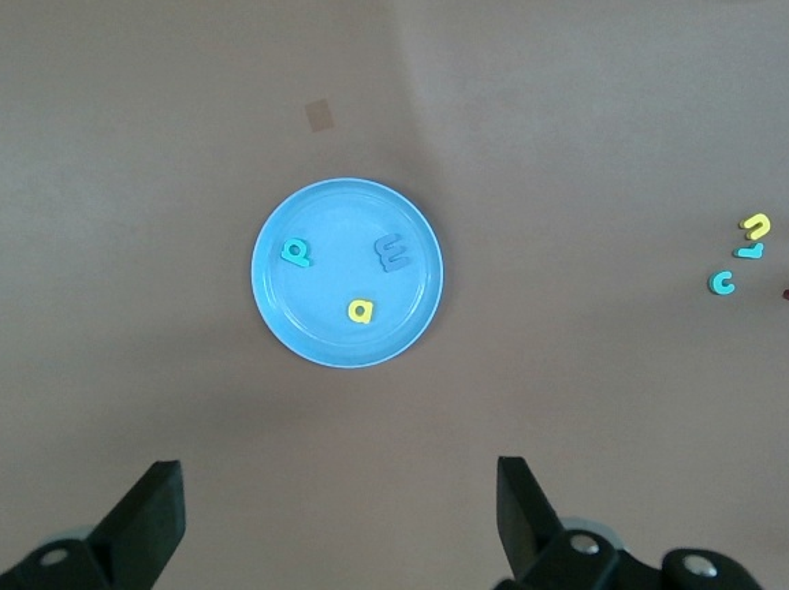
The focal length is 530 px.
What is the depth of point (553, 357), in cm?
57.9
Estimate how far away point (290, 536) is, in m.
0.611
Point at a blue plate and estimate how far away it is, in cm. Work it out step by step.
Location: (346, 268)
Edge pixels: (252, 273), (442, 273)
Span in pixels = 442 − 252 = 190 px
Real span ≈ 19.7 cm
Distance = focal length × real span ÷ span in pixels = 530 × 19.7 ÷ 190 = 55.0 cm
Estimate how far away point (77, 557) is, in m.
0.103
